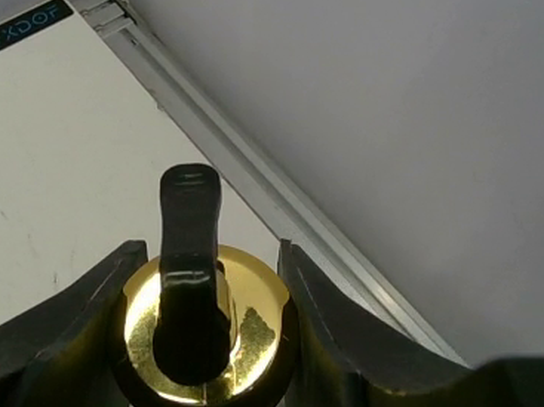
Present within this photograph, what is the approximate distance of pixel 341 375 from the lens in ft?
0.231

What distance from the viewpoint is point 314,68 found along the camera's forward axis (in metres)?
0.436

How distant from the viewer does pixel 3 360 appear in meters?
0.074

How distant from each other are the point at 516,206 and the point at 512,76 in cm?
8.6

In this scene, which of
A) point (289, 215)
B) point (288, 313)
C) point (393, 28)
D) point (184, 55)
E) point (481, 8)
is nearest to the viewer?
point (288, 313)

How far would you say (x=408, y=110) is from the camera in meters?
0.379

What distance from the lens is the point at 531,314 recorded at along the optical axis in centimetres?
39.5

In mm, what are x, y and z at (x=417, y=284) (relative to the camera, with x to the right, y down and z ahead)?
(119, 67, 487)

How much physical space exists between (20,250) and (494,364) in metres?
0.490

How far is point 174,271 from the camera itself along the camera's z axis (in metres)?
0.097

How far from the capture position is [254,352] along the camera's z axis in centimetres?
10.9

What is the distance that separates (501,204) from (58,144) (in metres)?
0.377

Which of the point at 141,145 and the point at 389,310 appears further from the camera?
the point at 141,145

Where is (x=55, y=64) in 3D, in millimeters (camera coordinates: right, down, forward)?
(-218, -140, 568)

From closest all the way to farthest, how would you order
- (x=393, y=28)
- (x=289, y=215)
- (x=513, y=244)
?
(x=393, y=28)
(x=513, y=244)
(x=289, y=215)

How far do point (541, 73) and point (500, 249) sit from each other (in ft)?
0.441

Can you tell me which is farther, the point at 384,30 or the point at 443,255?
the point at 443,255

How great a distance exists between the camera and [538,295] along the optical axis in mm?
379

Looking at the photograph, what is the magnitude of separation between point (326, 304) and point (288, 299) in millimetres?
10

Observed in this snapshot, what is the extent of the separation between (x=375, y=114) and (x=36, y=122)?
32.0cm

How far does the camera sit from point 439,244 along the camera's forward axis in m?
0.433

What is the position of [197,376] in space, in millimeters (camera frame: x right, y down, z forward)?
(-13, 31, 104)

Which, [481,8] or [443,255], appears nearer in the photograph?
[481,8]
